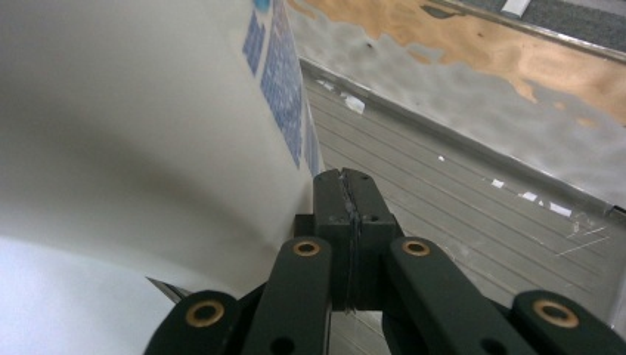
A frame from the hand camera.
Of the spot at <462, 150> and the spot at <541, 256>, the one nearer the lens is the spot at <541, 256>.
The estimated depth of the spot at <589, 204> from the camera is 0.165 metres.
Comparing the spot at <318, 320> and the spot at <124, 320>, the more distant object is the spot at <124, 320>.
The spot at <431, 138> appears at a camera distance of 0.190 metres.
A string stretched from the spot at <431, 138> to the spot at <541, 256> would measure 0.082 metres.
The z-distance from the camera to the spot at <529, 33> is 0.127 metres.
